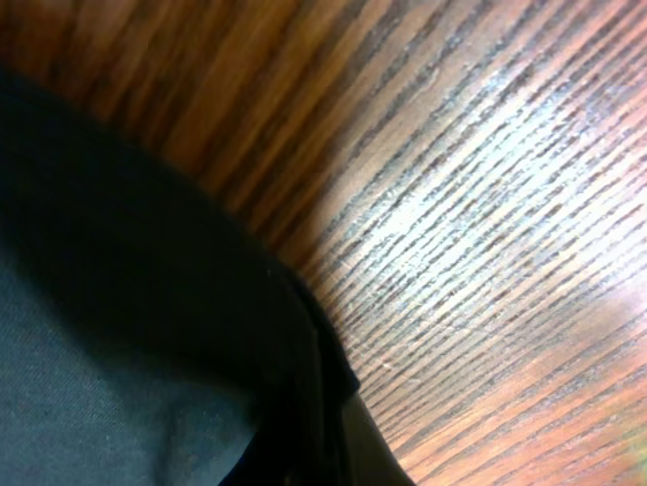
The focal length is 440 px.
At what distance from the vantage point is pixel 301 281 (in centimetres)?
7.7

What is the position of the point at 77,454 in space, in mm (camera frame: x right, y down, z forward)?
(-57, 49, 100)

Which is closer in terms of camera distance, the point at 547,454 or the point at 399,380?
the point at 399,380

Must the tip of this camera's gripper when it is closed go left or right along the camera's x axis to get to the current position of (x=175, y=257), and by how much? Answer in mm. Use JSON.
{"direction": "left", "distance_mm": 22}

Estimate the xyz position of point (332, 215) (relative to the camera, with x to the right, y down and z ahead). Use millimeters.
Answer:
(1, -4, 71)

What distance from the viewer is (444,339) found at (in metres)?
0.090

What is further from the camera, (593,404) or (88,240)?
(593,404)

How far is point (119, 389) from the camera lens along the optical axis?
0.087 m

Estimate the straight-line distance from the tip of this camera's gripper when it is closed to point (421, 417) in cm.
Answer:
2.9

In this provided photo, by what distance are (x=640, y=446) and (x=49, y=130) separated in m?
0.157

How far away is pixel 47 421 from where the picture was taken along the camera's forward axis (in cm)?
9.2

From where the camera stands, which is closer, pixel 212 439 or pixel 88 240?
pixel 88 240

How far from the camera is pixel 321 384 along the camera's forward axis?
0.080 m

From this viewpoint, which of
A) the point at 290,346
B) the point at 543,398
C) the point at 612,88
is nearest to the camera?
the point at 612,88

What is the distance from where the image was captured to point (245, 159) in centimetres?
6.4

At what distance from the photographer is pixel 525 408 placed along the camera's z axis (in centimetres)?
10.7

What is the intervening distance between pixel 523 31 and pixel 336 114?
0.026 m

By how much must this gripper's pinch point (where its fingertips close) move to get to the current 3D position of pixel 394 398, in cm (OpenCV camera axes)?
(1.8, 0.1, 0.6)

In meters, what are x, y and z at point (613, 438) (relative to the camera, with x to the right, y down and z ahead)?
(0.078, 0.052, 0.118)

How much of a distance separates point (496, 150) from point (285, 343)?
1.94 inches

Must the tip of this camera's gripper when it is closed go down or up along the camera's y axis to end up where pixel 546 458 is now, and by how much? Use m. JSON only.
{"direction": "down", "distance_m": 0.026}

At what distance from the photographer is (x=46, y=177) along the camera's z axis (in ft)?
0.197

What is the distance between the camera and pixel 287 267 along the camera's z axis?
0.248 ft

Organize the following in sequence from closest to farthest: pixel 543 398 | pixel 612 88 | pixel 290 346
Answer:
pixel 612 88 → pixel 290 346 → pixel 543 398

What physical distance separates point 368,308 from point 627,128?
0.050 metres
